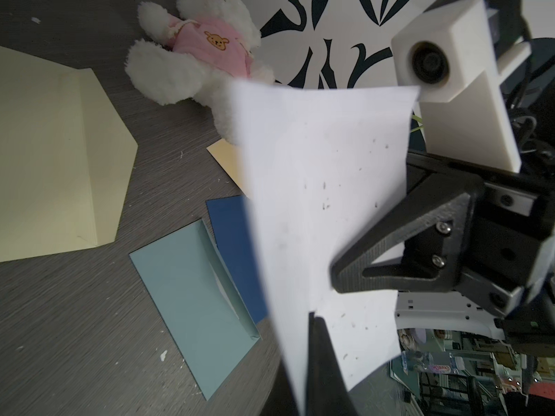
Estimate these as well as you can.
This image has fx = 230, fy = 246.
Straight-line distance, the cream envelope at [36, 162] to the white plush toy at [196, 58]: 24.1 centimeters.
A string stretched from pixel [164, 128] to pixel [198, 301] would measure 26.2 centimeters.
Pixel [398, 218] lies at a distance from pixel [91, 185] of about 35.5 centimeters.
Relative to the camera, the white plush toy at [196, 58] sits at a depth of 38.1 centimeters.
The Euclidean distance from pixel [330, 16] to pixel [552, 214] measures 61.4 centimeters.
